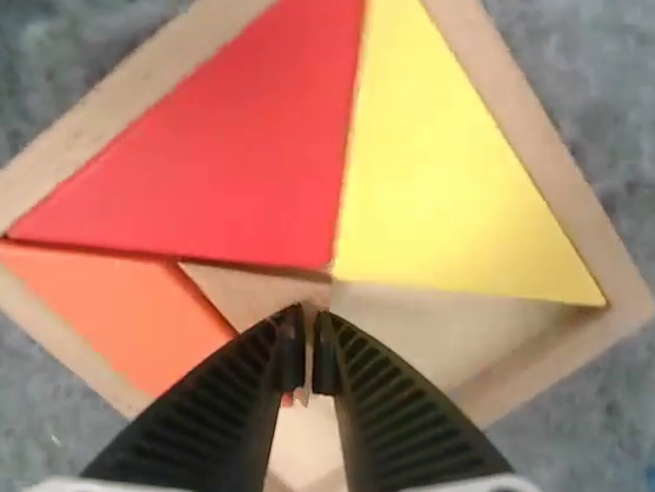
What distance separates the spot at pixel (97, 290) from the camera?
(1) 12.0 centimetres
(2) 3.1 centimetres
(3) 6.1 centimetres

1

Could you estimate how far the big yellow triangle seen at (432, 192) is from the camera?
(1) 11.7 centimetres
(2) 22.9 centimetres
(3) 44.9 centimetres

1

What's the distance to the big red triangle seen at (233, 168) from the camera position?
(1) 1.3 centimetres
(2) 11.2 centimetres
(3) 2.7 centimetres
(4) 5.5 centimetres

2

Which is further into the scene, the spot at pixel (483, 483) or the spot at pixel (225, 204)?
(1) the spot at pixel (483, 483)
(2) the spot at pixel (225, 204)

2

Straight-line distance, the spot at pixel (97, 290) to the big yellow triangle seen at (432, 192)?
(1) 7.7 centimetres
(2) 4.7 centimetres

1

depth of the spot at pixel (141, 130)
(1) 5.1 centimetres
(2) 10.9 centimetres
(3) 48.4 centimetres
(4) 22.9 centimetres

2

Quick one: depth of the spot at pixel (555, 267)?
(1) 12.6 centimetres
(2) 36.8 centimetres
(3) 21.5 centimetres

1

